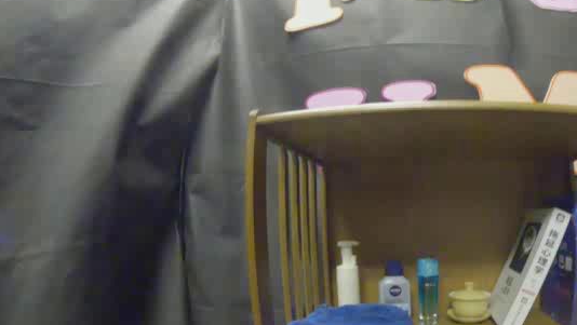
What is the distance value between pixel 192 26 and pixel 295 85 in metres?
0.36

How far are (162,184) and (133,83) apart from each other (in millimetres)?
278

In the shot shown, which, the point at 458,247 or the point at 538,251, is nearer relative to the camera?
the point at 538,251

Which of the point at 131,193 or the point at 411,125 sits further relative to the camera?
the point at 131,193

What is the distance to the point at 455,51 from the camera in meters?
0.78

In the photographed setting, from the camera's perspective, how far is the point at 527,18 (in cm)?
73.8

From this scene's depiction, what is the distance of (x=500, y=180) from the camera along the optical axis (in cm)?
64.2

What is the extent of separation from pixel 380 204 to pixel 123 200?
0.55 meters

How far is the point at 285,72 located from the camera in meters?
0.91

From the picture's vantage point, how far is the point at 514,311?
431 millimetres

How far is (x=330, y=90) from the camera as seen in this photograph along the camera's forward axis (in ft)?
2.82

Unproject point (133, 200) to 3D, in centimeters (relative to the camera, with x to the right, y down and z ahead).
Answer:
(-34.4, 6.8, 72.2)

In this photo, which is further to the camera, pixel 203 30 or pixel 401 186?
pixel 203 30

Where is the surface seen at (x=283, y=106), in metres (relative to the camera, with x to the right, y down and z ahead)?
(-0.019, -0.162, 0.888)

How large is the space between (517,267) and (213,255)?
66.7 centimetres

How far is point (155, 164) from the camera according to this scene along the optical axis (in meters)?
0.79

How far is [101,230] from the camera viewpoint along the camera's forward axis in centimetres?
63.6
